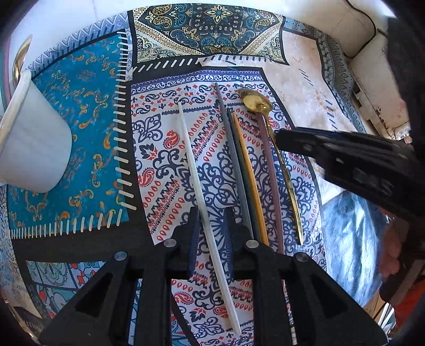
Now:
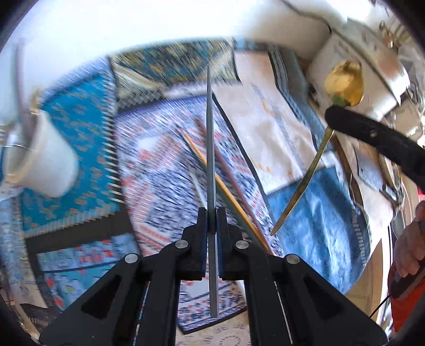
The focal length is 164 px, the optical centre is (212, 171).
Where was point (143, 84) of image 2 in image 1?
[173, 49]
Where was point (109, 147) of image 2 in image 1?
[122, 125]
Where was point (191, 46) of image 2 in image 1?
[237, 12]
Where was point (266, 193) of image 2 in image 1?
[323, 203]
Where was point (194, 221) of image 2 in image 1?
hidden
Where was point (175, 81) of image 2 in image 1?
[214, 51]
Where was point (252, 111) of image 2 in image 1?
[305, 100]
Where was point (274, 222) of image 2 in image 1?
[325, 238]
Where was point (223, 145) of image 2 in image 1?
hidden
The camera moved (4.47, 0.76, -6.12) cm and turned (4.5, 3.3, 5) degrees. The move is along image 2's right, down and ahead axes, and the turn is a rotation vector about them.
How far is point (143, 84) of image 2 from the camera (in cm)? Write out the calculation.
Same point in image 1: (173, 49)
Lens distortion: too large to triangulate
Depth by eye ≈ 24.5 cm
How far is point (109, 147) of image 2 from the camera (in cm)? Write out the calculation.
Same point in image 1: (122, 125)
Lens distortion: too large to triangulate
Depth by eye ≈ 19.5 cm
